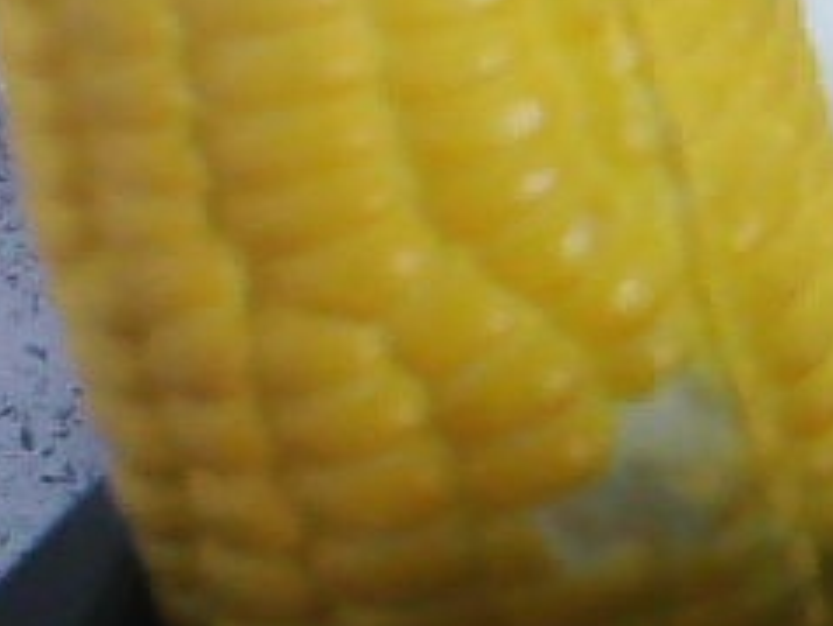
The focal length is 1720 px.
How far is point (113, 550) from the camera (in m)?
0.098
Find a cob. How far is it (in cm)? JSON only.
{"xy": [453, 246], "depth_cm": 8.4}
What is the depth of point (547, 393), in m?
0.085
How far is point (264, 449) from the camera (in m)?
0.087
